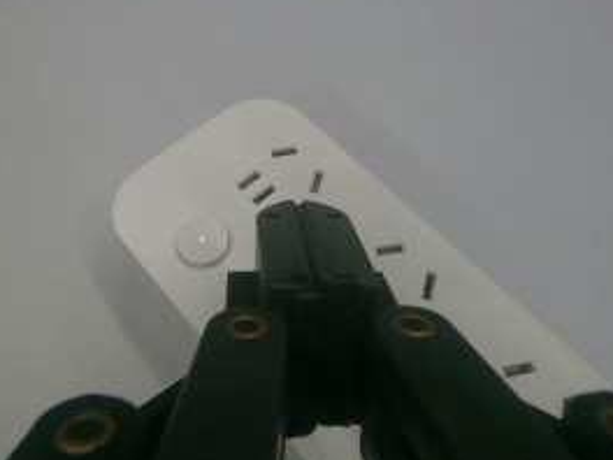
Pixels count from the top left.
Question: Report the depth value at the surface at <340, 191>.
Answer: 14.8 cm

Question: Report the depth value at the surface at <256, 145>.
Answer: 15.2 cm

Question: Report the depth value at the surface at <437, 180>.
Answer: 19.2 cm

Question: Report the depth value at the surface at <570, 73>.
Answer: 22.2 cm

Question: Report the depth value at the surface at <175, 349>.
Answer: 15.3 cm

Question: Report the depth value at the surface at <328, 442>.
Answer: 10.7 cm

